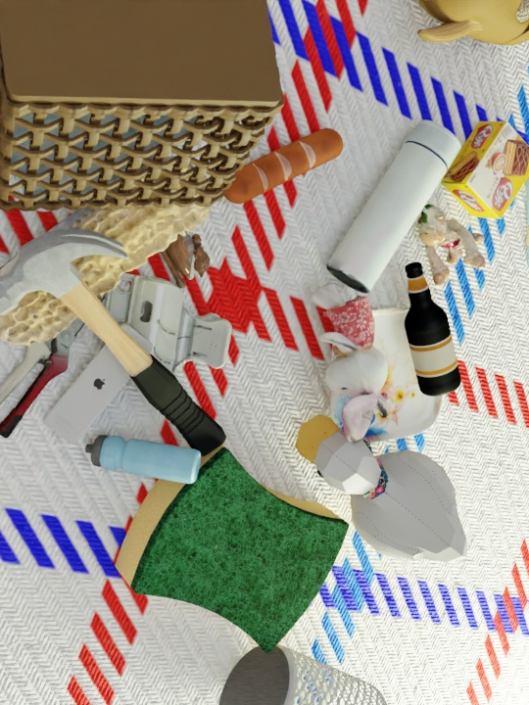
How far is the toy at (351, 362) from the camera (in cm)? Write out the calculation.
Edges: (345, 285), (362, 440)
Real size parallel to the image plane: about 19.5 cm
Size in pixels = sqrt((362 - 345)^2 + (440 - 285)^2) = 156 px
Focal length: about 900 px
Distance from the camera = focal length * real size / size in pixels = 900 * 19.5 / 156 = 112.5 cm
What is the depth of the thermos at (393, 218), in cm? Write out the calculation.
Edges: (445, 127), (343, 283)
Real size parallel to the image plane: about 23.8 cm
Size in pixels = sqrt((445 - 343)^2 + (283 - 127)^2) = 186 px
Distance from the camera = focal length * real size / size in pixels = 900 * 23.8 / 186 = 115.2 cm
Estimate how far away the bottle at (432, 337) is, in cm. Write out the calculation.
Edges: (412, 263), (443, 395)
Real size parallel to the image plane: about 18.2 cm
Size in pixels = sqrt((443 - 412)^2 + (395 - 263)^2) = 136 px
Distance from the camera = focal length * real size / size in pixels = 900 * 18.2 / 136 = 120.4 cm
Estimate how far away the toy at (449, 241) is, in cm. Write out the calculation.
Edges: (425, 206), (448, 278)
Real size parallel to the image plane: about 10.1 cm
Size in pixels = sqrt((448 - 425)^2 + (278 - 206)^2) = 76 px
Distance from the camera = focal length * real size / size in pixels = 900 * 10.1 / 76 = 119.6 cm
